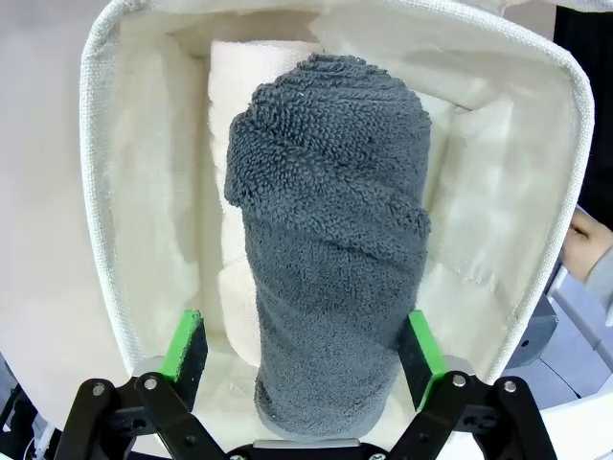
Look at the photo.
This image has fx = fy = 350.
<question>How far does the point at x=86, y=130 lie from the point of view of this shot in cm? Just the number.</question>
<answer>11.0</answer>
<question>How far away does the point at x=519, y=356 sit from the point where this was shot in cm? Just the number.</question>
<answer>103.8</answer>
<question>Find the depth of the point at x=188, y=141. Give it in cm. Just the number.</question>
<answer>20.5</answer>
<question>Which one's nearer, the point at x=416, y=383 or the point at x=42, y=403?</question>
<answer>point at x=416, y=383</answer>
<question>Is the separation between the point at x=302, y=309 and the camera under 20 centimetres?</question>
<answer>yes</answer>
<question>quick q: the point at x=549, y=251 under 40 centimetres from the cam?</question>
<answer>yes</answer>
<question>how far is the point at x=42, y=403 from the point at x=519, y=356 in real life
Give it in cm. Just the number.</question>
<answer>135.5</answer>
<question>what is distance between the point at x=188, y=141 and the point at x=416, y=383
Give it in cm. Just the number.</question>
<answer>18.5</answer>
